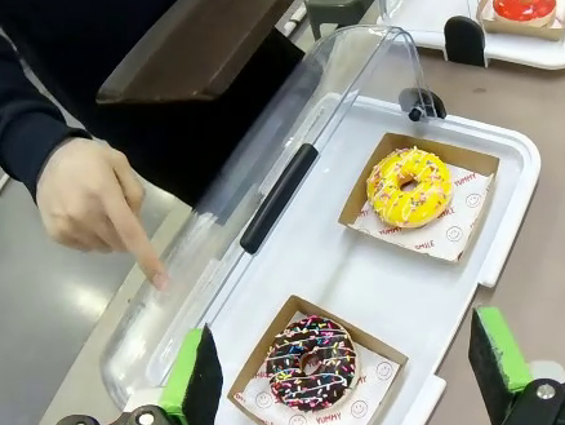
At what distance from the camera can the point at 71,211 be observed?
0.34 meters

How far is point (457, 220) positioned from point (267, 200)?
9.26 inches

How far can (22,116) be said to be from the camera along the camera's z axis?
407 millimetres

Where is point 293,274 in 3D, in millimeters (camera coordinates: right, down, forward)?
(12, 70, 525)

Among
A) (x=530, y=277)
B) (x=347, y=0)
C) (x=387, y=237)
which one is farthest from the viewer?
(x=347, y=0)

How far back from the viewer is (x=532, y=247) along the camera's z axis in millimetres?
432

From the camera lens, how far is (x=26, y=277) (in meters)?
2.18

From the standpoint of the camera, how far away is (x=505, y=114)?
1.698ft

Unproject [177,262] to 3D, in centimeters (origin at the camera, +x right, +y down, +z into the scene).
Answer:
(-8.9, 4.3, 38.5)

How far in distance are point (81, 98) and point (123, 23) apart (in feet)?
0.41

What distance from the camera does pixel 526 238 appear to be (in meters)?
0.44

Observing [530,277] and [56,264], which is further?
[56,264]

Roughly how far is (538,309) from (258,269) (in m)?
0.31

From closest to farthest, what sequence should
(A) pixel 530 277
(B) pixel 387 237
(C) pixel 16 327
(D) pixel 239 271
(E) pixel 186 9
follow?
(D) pixel 239 271, (A) pixel 530 277, (B) pixel 387 237, (E) pixel 186 9, (C) pixel 16 327

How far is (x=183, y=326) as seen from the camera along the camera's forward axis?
1.126 ft

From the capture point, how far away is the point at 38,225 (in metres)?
2.33

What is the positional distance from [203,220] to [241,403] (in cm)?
20.2

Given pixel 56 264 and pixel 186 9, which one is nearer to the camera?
pixel 186 9

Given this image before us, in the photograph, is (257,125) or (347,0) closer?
(257,125)

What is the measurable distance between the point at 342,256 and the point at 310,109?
0.19 metres

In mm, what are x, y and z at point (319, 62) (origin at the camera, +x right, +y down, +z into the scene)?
(33, -142, 426)

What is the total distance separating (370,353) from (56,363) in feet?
6.08

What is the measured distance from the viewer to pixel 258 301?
52.6cm
